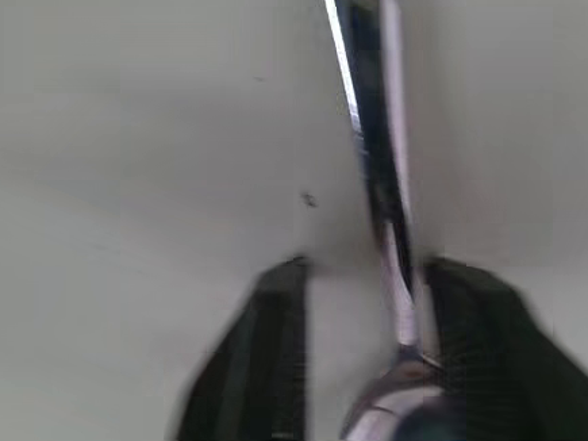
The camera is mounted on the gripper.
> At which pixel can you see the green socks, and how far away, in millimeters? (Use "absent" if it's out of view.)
absent
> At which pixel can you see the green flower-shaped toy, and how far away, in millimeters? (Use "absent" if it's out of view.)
absent
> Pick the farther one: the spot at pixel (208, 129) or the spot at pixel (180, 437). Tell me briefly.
The spot at pixel (208, 129) is further away.
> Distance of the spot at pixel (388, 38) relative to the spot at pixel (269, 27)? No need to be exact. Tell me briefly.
Close to 22 mm.
